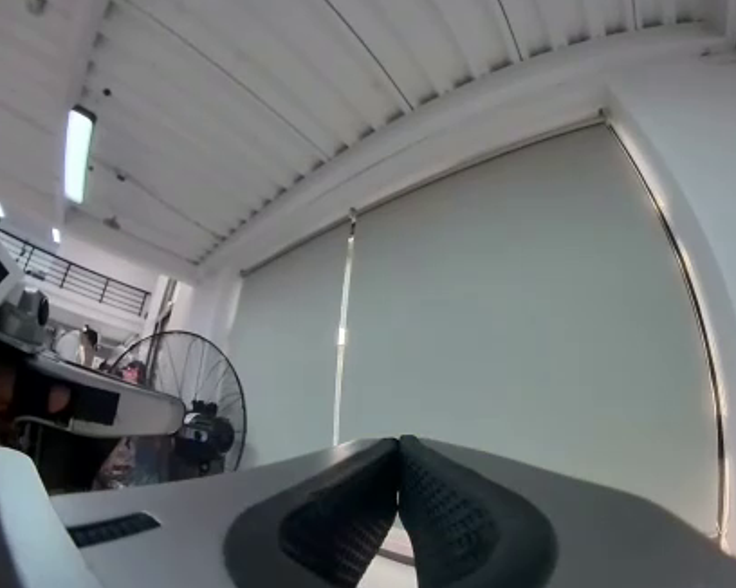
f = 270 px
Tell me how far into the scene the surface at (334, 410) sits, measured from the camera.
1.66 meters
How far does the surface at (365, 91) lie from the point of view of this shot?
1.61 meters
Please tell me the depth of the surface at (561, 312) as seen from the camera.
1.02 meters
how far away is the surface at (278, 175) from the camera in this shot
2.38 meters
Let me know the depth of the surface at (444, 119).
1.52 meters
